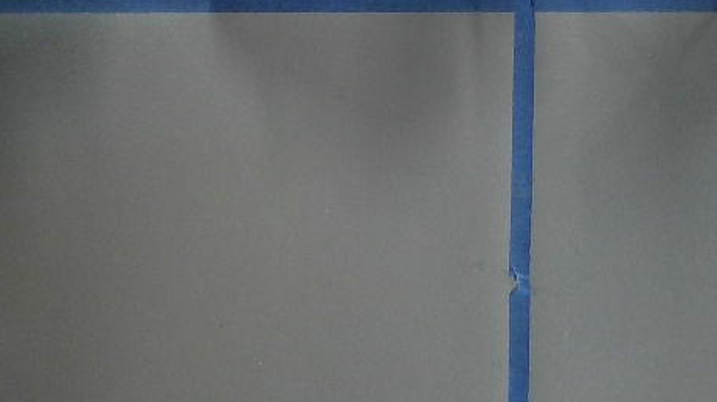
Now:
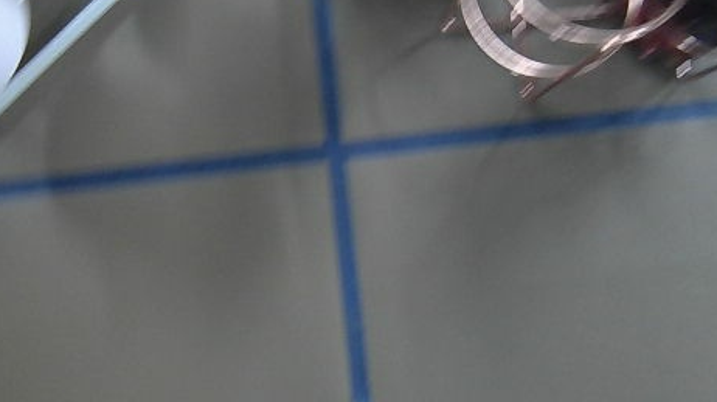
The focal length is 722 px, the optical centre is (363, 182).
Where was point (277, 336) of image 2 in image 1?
[435, 196]
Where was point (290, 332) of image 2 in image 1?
[451, 195]
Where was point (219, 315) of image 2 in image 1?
[376, 166]
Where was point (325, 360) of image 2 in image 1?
[484, 229]
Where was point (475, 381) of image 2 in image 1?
[647, 274]
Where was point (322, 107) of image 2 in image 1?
out of view
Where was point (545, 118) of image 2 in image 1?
out of view
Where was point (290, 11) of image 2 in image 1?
out of view
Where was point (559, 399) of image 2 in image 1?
out of view
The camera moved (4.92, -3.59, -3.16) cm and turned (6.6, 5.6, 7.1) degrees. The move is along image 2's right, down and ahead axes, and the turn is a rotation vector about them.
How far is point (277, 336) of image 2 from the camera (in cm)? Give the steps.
In image 1: (435, 196)
Lens distortion: small
Without the rotation = (435, 196) rotated by (-6.6, -5.6, -7.1) degrees = (371, 275)
Parallax in x = 371 - 277 = 94 px
Pixels from centre = 371 - 363 = 8 px
Depth = (focal length * move right - pixels from centre * move ahead) / parallax = (722 * 4.92 - 8 * (-3.16)) / 94 = (3552.24 - (-25.28)) / 94 = 3577.52 / 94 = 38.1 cm
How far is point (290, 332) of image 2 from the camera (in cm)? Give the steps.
In image 1: (451, 195)
Lens distortion: small
Without the rotation = (451, 195) rotated by (-6.6, -5.6, -7.1) degrees = (387, 272)
Parallax in x = 387 - 290 = 97 px
Pixels from centre = 387 - 363 = 24 px
Depth = (focal length * move right - pixels from centre * move ahead) / parallax = (722 * 4.92 - 24 * (-3.16)) / 97 = (3552.24 - (-75.84)) / 97 = 3628.08 / 97 = 37.4 cm
